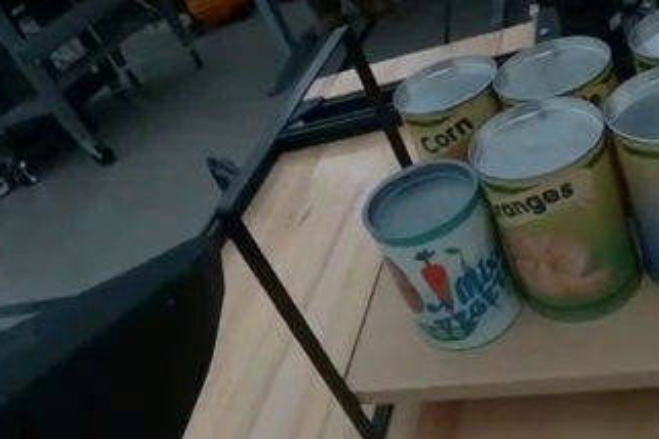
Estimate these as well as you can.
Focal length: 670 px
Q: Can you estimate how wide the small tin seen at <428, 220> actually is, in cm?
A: 5.9 centimetres
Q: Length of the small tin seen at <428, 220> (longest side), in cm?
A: 10.2 centimetres
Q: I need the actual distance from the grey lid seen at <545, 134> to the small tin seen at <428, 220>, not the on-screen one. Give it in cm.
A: 7.2 centimetres
